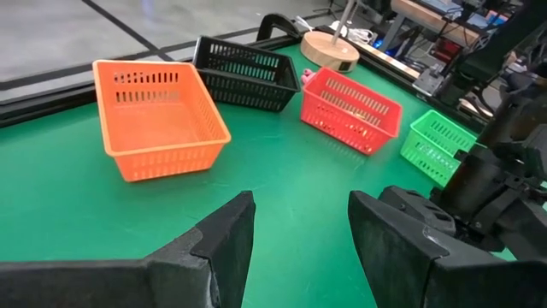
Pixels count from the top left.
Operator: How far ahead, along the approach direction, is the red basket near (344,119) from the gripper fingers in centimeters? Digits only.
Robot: 31.3
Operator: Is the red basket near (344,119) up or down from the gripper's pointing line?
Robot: down
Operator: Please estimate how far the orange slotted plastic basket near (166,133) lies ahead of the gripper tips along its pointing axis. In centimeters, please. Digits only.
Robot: 23.7
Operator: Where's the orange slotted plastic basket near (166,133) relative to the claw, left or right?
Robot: left
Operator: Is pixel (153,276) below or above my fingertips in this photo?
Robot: below
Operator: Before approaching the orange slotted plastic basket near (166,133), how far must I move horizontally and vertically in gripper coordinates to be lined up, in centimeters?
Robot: 14.8 left / 3.6 down
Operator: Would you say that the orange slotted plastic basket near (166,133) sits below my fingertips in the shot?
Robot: no
